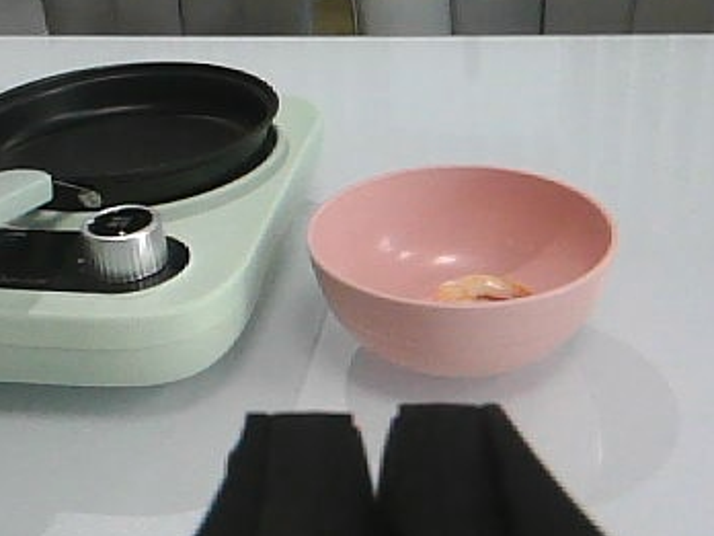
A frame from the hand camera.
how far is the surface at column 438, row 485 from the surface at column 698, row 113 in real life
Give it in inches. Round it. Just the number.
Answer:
26
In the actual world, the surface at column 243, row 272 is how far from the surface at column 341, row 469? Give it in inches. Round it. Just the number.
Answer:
12
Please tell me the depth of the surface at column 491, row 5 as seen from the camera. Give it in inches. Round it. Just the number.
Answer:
51
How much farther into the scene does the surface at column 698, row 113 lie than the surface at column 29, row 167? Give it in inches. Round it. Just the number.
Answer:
7
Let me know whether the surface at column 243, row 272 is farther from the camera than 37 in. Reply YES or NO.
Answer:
NO
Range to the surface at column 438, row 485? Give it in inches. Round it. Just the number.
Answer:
4
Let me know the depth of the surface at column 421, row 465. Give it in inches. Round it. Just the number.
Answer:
4
